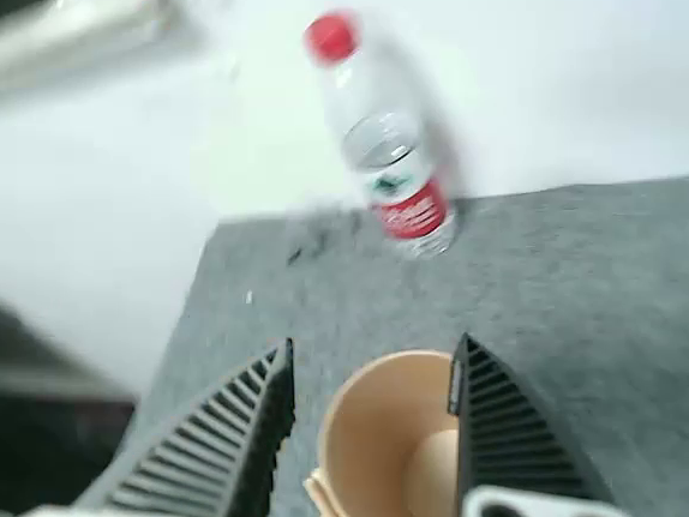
<question>Which is at less depth: the surface at x=299, y=126 or the surface at x=601, y=266?
(A) the surface at x=299, y=126 (B) the surface at x=601, y=266</question>
<answer>(B)</answer>
<question>Which has the lower depth value, the surface at x=229, y=515 or the surface at x=551, y=74?
(A) the surface at x=229, y=515 (B) the surface at x=551, y=74</question>
<answer>(A)</answer>
<question>Does the camera see the surface at x=277, y=106 from a shorter distance than the surface at x=612, y=106?
(A) No (B) Yes</question>
<answer>(A)</answer>
